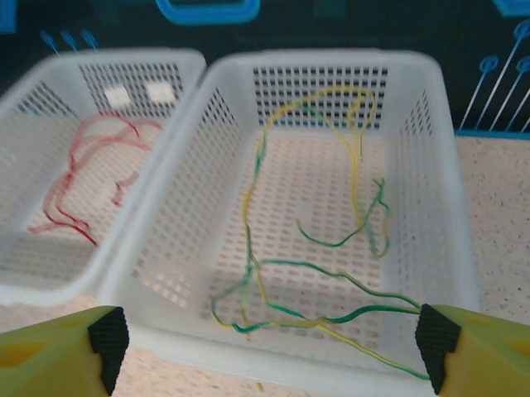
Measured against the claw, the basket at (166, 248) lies left.
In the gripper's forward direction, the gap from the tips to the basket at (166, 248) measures 7 in.
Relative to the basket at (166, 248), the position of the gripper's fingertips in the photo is lower.
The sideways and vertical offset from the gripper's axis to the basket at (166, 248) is 4 in left and 4 in down.
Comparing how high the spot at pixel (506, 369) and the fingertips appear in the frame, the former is lower.
